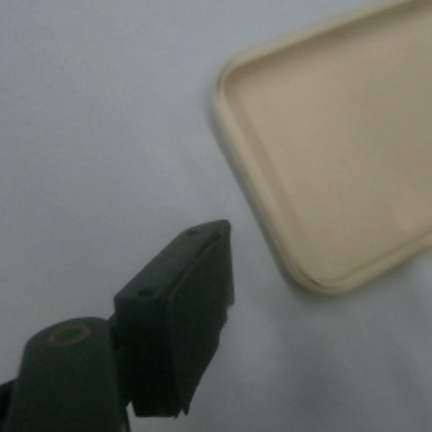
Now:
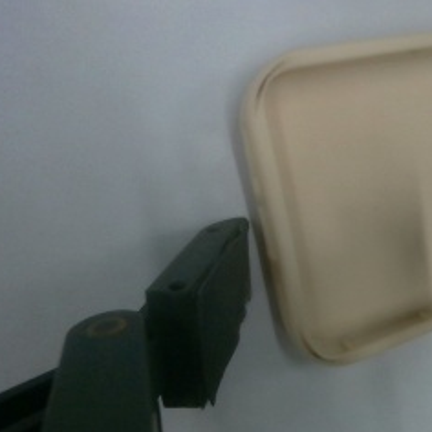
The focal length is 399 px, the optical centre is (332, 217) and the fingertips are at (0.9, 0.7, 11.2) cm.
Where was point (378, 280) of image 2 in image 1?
[362, 223]
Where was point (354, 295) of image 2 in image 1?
[344, 239]
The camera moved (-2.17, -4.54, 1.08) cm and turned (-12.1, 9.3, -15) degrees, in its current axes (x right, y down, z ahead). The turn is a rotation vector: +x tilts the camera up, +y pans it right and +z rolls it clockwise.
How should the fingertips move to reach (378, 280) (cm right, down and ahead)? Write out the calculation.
In image 1: (362, 223)
Lens distortion: small
With the camera's turn undone = (362, 223) rotated by (12.1, -9.3, 15) degrees = (306, 138)
Parallax in y = 138 - 280 = -142 px
Pixels from centre = 138 - 217 = -79 px
Depth = (focal length * move down - pixels from centre * move ahead) / parallax = (399 * (-4.54) - (-79) * 1.08) / (-142) = (-1811.46 - (-85.32)) / (-142) = -1726.14 / (-142) = 12.2 cm
Right of the camera = (x - centre x) * depth / focal length = (378 - 332) * 12.2 / 399 = 1.4 cm
Down from the camera = (y - centre y) * depth / focal length = (280 - 217) * 12.2 / 399 = 1.9 cm
From the fingertips = (right, down, depth) - fingertips = (1.4, 1.9, 12.2) - (0.9, 0.7, 11.2) = (0.5, 1.2, 1.0) cm
Between the fingers? maybe
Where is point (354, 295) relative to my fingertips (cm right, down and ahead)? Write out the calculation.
In image 1: (344, 239)
Lens distortion: small
With the camera's turn undone = (344, 239) rotated by (12.1, -9.3, 15) degrees = (284, 149)
Parallax in y = 149 - 295 = -146 px
Pixels from centre = 149 - 217 = -68 px
Depth = (focal length * move down - pixels from centre * move ahead) / parallax = (399 * (-4.54) - (-68) * 1.08) / (-146) = (-1811.46 - (-73.44)) / (-146) = -1738.02 / (-146) = 11.9 cm
Right of the camera = (x - centre x) * depth / focal length = (354 - 332) * 11.9 / 399 = 0.7 cm
Down from the camera = (y - centre y) * depth / focal length = (295 - 217) * 11.9 / 399 = 2.3 cm
From the fingertips = (right, down, depth) - fingertips = (0.7, 2.3, 11.9) - (0.9, 0.7, 11.2) = (-0.2, 1.6, 0.7) cm
Between the fingers? no
